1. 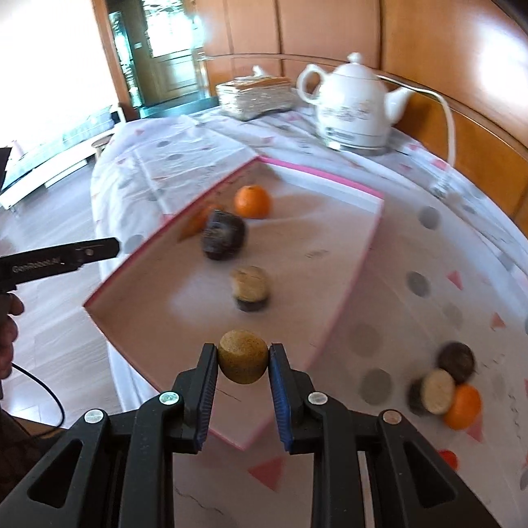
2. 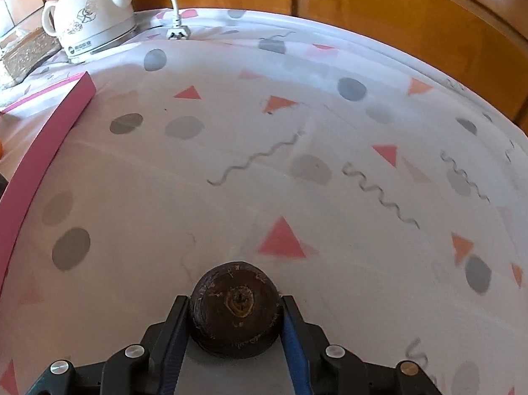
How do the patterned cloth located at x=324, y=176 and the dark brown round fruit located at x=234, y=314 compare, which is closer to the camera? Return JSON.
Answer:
{"value": "dark brown round fruit"}
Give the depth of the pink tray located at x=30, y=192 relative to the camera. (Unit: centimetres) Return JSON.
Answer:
{"value_cm": 15.8}
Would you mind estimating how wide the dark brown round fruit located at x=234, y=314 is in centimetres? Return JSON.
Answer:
{"value_cm": 3.9}
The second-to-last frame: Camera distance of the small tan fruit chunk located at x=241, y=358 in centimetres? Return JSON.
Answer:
{"value_cm": 10.1}
